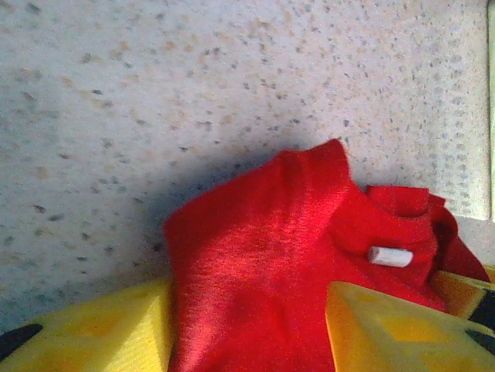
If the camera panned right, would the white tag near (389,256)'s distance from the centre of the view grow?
No.
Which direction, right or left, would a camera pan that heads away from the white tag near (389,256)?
Left.
